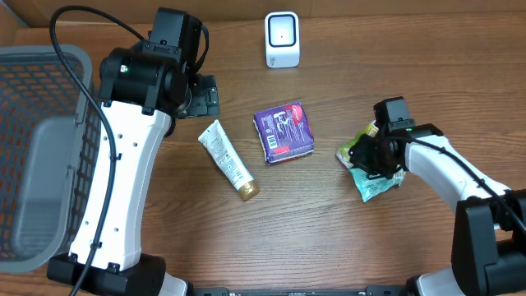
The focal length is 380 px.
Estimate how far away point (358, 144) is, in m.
0.806
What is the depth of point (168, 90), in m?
0.416
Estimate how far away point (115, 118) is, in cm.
40.4
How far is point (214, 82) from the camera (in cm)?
62.2
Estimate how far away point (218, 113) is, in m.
0.617
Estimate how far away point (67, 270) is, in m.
0.394
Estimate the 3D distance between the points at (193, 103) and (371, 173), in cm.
43.6
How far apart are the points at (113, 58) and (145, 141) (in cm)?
9.8
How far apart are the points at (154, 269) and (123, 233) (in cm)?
8.1
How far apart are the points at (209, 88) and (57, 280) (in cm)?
34.8
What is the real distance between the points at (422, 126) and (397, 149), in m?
0.060
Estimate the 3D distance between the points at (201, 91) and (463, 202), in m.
0.397
